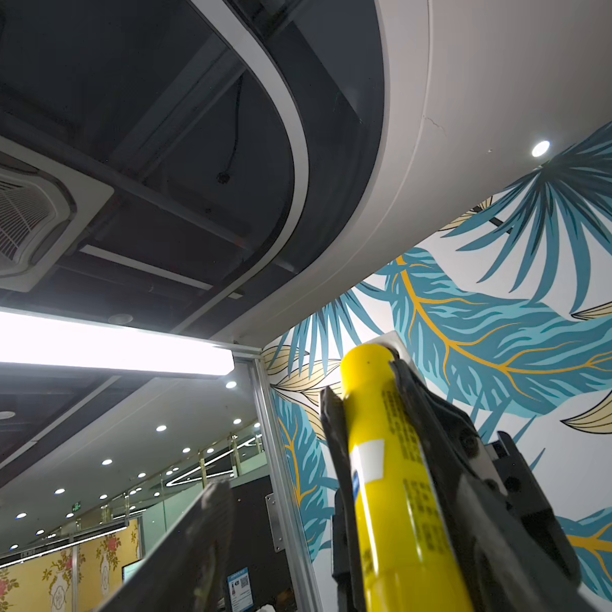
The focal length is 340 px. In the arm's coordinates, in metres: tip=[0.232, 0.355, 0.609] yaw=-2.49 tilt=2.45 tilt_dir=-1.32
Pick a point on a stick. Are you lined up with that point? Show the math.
Stick: at (389, 477)
Spot straight below the gripper: (350, 522)
Gap right in the image ≈ 0.014 m
Gap up in the image ≈ -0.002 m
Image right, in the arm's axes = (cos(yaw), sin(yaw)) = (cos(-2.49), sin(-2.49)) = (-0.795, -0.606)
Image up, in the arm's axes = (-sin(yaw), cos(yaw)) = (0.606, -0.795)
Move = gap right × image right + gap up × image up = 0.014 × (-0.795, -0.606) + (-0.002) × (0.606, -0.795) = (-0.012, -0.007) m
New position = tip + move = (0.232, 0.355) + (-0.012, -0.007) = (0.220, 0.348) m
Length of the move = √((-0.012)² + (-0.007)²) = 0.014 m
Lined up (within 0.02 m)? 0.014 < 0.02, so yes
